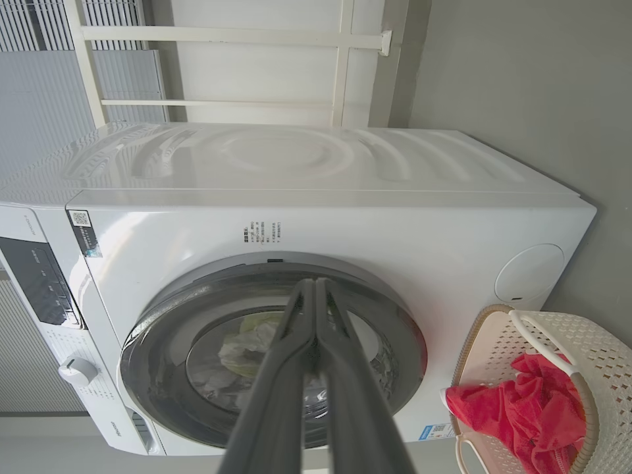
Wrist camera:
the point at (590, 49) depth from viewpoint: 0.422 meters.
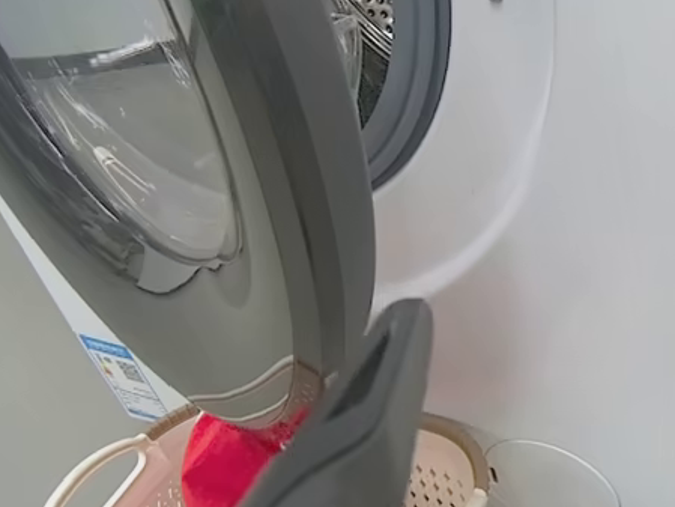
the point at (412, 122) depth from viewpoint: 0.402 meters.
